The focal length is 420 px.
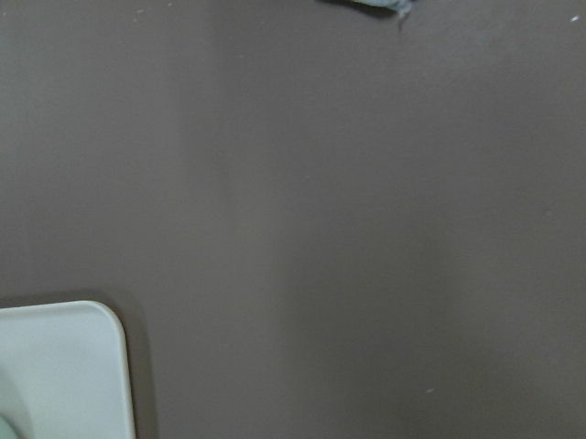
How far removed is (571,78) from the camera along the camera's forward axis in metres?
0.268

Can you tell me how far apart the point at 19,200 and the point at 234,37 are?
249mm

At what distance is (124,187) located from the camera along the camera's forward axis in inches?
14.11

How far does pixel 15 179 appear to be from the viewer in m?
0.391

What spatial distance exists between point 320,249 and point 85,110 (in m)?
0.241

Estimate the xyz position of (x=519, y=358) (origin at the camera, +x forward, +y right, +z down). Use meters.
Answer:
(0.276, 0.147, 0.092)

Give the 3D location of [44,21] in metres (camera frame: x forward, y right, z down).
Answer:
(0.383, -0.227, -0.179)

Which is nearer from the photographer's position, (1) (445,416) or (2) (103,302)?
(1) (445,416)

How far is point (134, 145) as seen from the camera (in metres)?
0.356

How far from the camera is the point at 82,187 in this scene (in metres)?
0.370

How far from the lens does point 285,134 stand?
1.049 feet

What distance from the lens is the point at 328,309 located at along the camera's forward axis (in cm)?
31.0

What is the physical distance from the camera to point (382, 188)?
0.300 metres

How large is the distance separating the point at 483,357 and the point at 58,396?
1.163ft

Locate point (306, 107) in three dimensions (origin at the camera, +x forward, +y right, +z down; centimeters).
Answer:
(31.5, 0.9, -8.3)

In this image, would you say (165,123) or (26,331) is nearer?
(165,123)

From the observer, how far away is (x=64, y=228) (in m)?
0.376

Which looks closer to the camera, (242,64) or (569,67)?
(569,67)

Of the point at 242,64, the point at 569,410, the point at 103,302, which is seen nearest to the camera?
the point at 569,410

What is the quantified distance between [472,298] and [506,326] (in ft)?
0.089

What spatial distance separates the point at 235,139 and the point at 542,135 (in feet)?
0.702

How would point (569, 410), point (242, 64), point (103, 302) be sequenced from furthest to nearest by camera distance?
point (103, 302) > point (242, 64) > point (569, 410)

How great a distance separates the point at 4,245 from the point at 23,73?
161 millimetres
